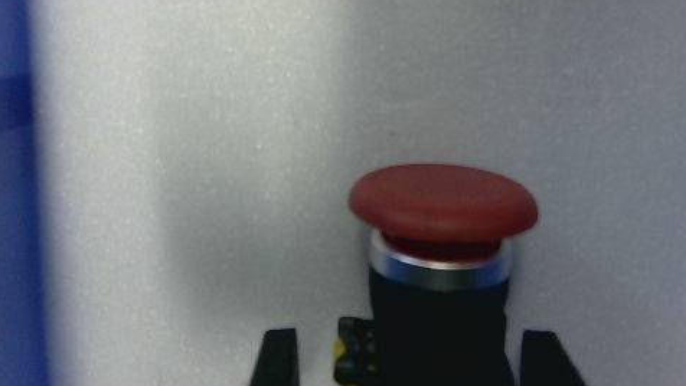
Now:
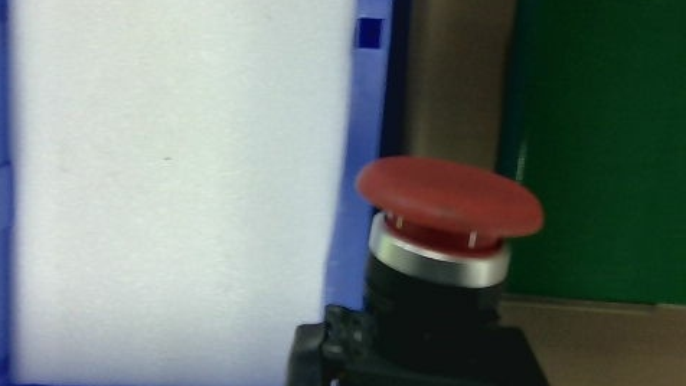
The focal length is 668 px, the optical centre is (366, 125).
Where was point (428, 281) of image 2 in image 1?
moved
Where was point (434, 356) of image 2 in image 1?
on the gripper
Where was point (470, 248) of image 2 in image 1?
moved
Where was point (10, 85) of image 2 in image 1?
[47, 259]
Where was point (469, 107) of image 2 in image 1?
out of view
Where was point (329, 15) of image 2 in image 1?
out of view
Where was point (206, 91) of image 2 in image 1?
hidden
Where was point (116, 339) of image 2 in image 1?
out of view
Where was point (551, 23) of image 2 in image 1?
out of view
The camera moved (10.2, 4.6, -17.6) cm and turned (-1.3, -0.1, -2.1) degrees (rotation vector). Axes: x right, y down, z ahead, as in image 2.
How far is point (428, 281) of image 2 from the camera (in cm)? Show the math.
Same point in image 1: it moved, so can't triangulate
Depth ≈ 13.6 cm
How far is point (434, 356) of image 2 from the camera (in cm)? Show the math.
Same point in image 1: it moves with the camera, so can't triangulate
Depth ≈ 13.7 cm
